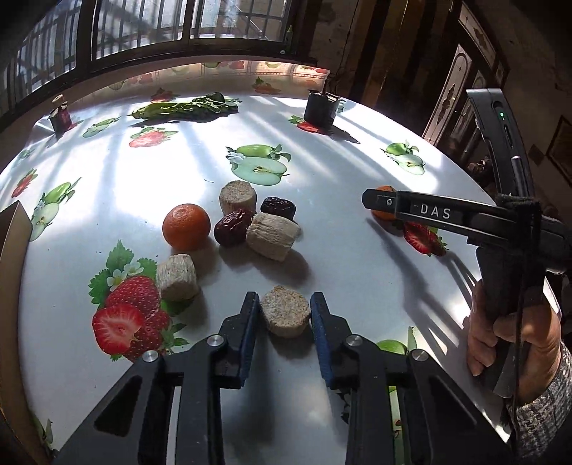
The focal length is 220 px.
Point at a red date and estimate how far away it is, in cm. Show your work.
Location: (231, 228)
Endpoints: (225, 246), (238, 209)
Apparent size = sqrt((238 - 225)^2 + (246 - 209)^2) = 39 px
Real size: about 2.6 cm
Depth = focal length * real size / apparent size = 220 * 2.6 / 39 = 14.7 cm
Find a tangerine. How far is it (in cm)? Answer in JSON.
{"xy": [187, 223], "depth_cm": 12.5}
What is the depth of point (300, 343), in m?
0.11
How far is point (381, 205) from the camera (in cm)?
16.4
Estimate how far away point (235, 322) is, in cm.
9.0
